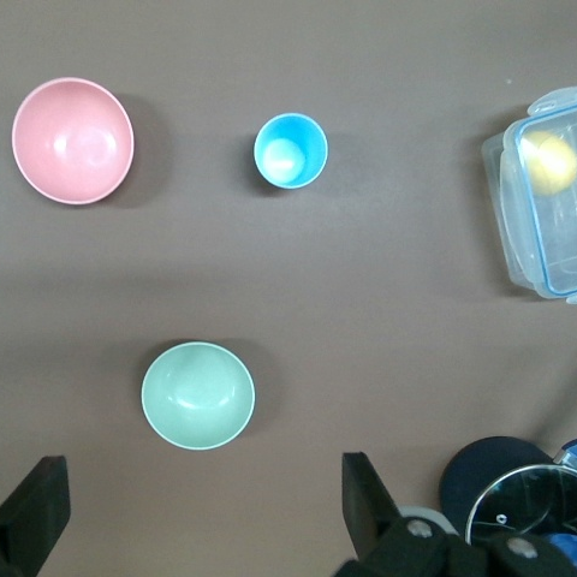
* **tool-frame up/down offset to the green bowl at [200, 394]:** down: 125 millimetres
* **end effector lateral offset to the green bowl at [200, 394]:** left: 33 millimetres
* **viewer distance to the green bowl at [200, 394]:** 600 millimetres
